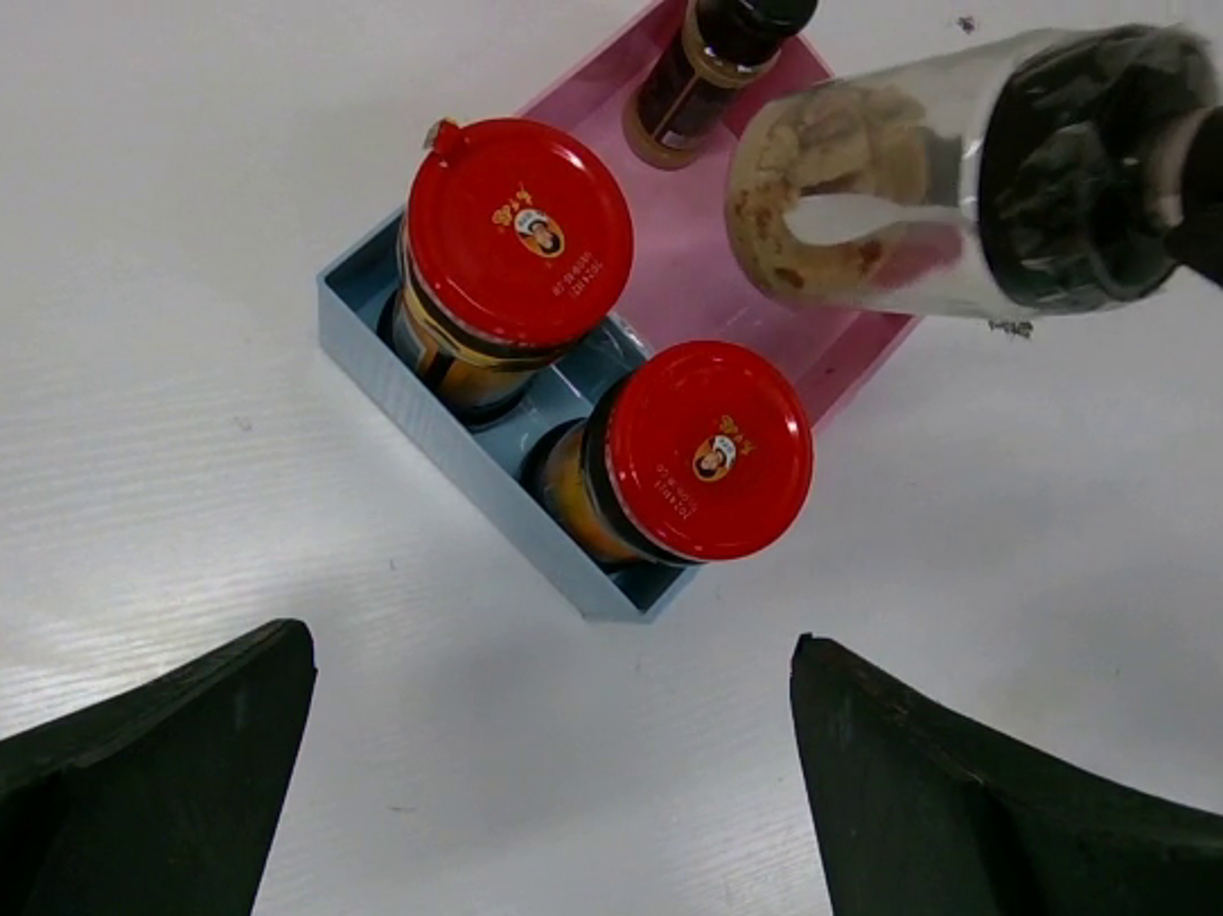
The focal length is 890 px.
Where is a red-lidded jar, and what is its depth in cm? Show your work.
Pixel: (515, 242)
Opposite edges: (418, 172), (576, 339)
Size in the image = √((576 - 418)² + (339 - 172)²) = 230 px
Physical size ≈ 6.2 cm
Depth = focal length × physical size / size in the image = 890 × 6.2 / 230 = 24.0 cm
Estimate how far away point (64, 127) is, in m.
0.34
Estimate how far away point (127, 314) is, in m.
0.34
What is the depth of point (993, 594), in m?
0.45
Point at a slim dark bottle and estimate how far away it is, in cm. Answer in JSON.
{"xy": [725, 43], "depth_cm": 32.9}
